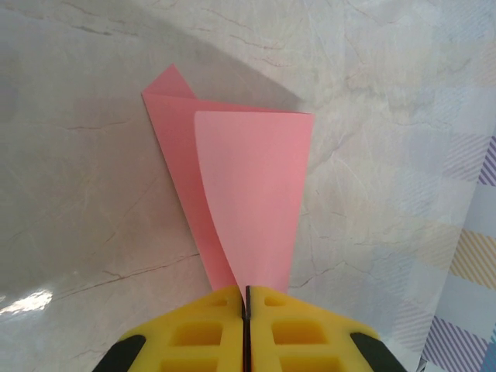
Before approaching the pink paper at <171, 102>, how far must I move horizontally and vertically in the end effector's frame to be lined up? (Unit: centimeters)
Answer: left: 2.6 / up: 5.2
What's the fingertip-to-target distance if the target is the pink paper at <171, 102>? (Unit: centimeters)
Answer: 7.0
